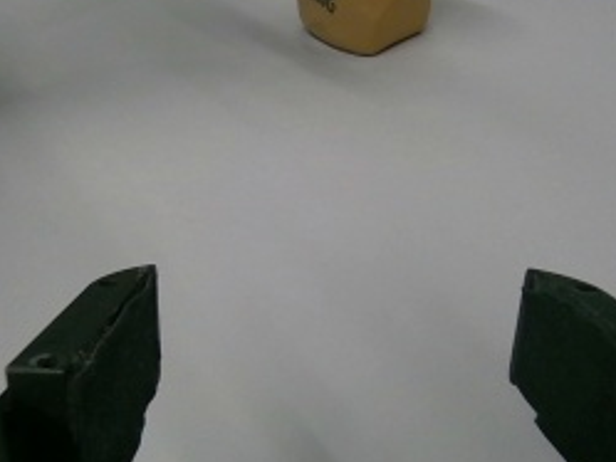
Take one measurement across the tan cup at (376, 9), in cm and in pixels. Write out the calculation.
Physical size ≈ 7.7 cm
Endpoints: (300, 9), (429, 9)
Size in pixels = 429 - 300 = 129 px
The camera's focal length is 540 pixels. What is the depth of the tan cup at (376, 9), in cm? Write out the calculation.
Depth = focal length × physical size / size in pixels = 540 × 7.7 / 129 = 32.2 cm
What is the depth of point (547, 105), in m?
0.265
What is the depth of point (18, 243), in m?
0.254
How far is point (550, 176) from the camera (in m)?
0.231
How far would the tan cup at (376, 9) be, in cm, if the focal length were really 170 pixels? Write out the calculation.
Depth = focal length × physical size / size in pixels = 170 × 7.7 / 129 = 10.1 cm
